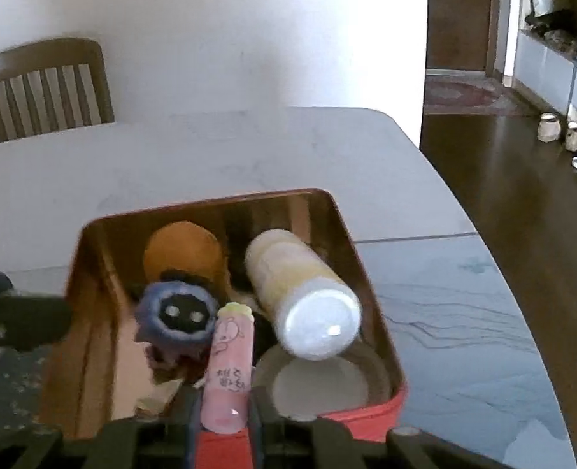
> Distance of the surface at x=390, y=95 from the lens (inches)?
51.3 inches
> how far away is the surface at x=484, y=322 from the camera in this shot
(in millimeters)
321 millimeters
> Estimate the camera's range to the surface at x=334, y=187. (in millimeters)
459 millimeters
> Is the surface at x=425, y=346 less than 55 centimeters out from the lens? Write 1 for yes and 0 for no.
1
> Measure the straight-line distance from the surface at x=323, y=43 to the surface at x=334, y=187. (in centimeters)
87.4 centimeters
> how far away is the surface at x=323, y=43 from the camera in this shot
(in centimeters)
119.8 centimeters
